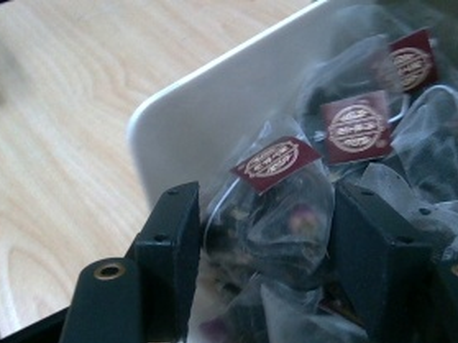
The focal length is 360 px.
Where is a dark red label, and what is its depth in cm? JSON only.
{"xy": [411, 50], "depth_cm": 11.2}
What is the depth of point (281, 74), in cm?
11.5
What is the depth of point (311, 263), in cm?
8.2
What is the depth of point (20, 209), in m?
0.206
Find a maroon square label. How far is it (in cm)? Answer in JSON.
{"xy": [355, 115], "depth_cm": 11.4}
